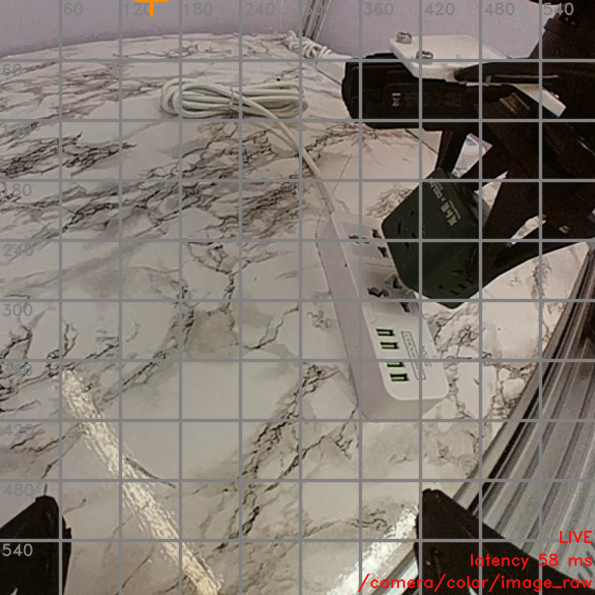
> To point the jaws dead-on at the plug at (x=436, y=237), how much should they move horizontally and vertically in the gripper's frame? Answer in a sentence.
That's 10.6 centimeters right and 3.5 centimeters up.
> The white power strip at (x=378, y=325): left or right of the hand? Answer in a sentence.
For the white power strip at (x=378, y=325), it's right.
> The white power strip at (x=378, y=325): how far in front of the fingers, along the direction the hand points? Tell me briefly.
Looks like 15.8 centimeters.
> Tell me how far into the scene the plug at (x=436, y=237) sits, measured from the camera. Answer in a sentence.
It's roughly 20.6 centimeters from the lens.
